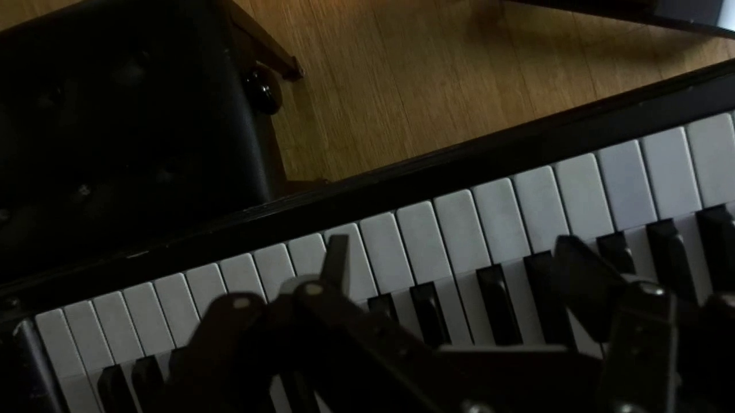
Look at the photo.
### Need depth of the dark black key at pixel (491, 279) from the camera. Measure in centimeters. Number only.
24.4

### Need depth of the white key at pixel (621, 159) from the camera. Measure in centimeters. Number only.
23.5

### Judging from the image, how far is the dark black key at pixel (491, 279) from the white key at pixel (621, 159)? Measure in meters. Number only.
0.098

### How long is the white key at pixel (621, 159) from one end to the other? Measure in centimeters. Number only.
4.7

